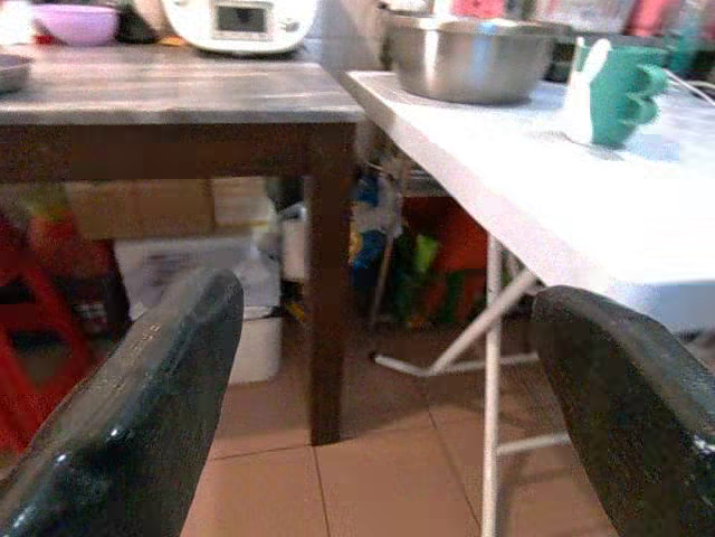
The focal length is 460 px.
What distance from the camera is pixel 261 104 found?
57.5cm

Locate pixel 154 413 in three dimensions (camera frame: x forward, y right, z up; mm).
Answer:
(61, -27, -19)

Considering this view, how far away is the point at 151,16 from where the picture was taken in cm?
99.4

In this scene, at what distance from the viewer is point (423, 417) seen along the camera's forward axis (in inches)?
41.76

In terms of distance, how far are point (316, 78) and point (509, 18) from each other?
45.6 centimetres

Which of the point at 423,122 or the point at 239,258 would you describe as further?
the point at 239,258

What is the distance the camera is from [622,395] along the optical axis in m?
0.070

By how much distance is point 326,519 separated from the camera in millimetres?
860

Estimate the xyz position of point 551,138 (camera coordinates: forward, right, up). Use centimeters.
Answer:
(51.4, 22.0, 14.9)

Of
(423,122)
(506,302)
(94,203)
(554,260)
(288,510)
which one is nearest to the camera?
(554,260)

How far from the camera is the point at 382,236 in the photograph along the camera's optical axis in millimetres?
973

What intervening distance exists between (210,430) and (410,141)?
0.520 metres

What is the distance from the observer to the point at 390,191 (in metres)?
1.020

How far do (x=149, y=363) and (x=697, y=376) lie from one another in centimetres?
7.8

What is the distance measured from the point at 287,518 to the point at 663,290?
0.815 m

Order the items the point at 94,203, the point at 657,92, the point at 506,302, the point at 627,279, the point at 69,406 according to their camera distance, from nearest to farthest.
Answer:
the point at 69,406, the point at 627,279, the point at 657,92, the point at 506,302, the point at 94,203

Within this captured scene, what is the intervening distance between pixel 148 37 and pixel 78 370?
751mm

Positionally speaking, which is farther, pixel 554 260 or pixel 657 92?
pixel 657 92

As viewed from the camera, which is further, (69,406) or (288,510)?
(288,510)

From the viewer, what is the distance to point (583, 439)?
8.2cm

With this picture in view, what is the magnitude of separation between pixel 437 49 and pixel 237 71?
0.339m

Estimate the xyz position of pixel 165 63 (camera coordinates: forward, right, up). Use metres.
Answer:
(0.793, -0.337, 0.360)

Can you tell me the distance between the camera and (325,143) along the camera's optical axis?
617 millimetres
